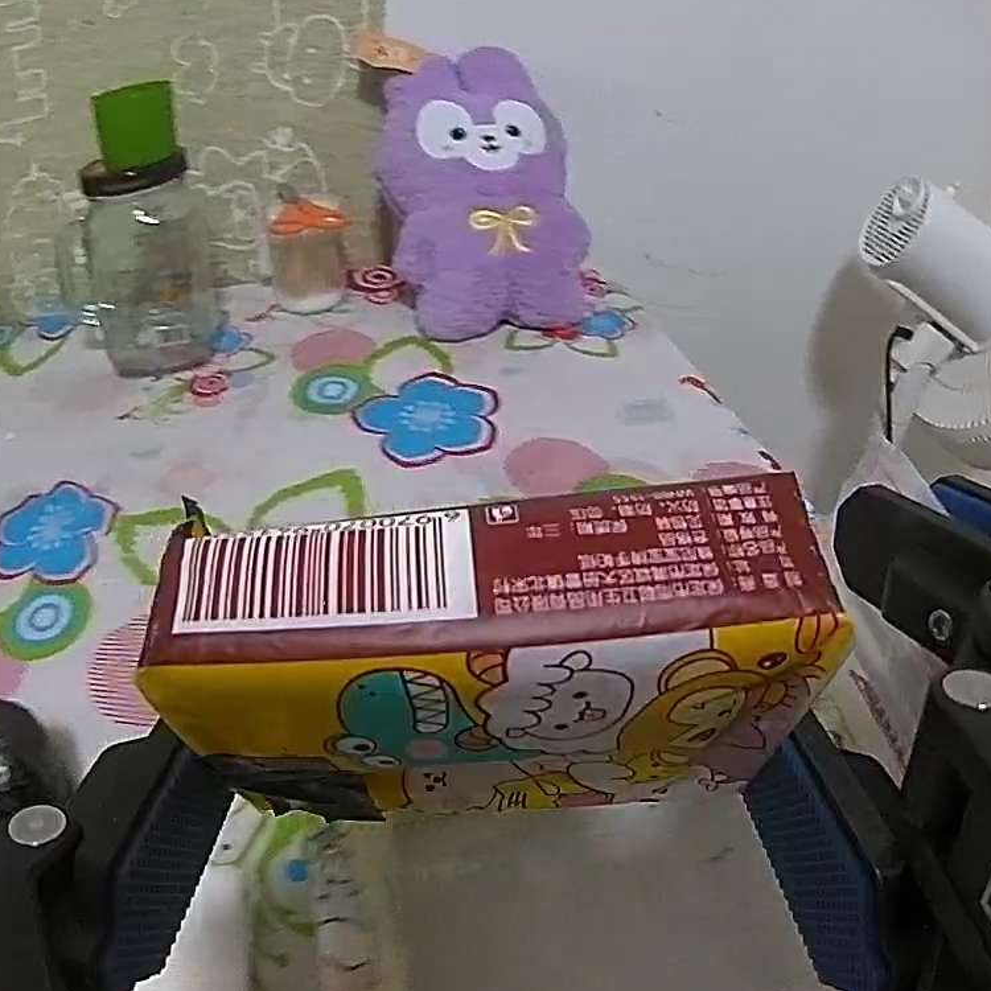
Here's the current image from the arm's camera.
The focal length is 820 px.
A sideways reach starts at the purple plush rabbit and ends at the small orange-lidded bottle near 307,256. Which image direction is that, left or right?
left
Which way would a fan aimed from the small orange-lidded bottle near 307,256 at the tissue pack push the air, left or right as seen by the camera?
right
If the gripper traveled in a straight line from the camera to each object, which trip would be longer, the small orange-lidded bottle near 307,256 or the tissue pack?
the small orange-lidded bottle
